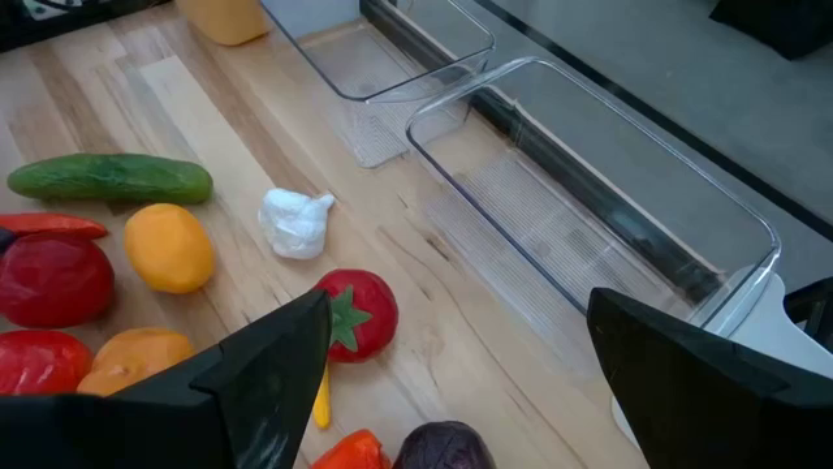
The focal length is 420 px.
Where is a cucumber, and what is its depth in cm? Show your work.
Position in the image: (139, 177)
Edges: (109, 199), (110, 155)
Span in the image = sqrt((110 - 109)**2 + (199 - 155)**2) = 44 px
Actual span ~ 3.8 cm
Depth = focal length * actual span / span in the image = 420 * 3.8 / 44 = 36.3 cm
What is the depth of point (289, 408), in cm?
8.1
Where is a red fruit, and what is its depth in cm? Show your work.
Position in the image: (362, 304)
Edges: (351, 269), (368, 359)
Span in the image = sqrt((368 - 351)**2 + (359 - 269)**2) = 92 px
Actual span ~ 6.1 cm
Depth = focal length * actual span / span in the image = 420 * 6.1 / 92 = 27.8 cm
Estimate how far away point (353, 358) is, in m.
0.280
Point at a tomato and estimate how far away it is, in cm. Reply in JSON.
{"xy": [44, 357], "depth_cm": 26.0}
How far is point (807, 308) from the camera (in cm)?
34.4
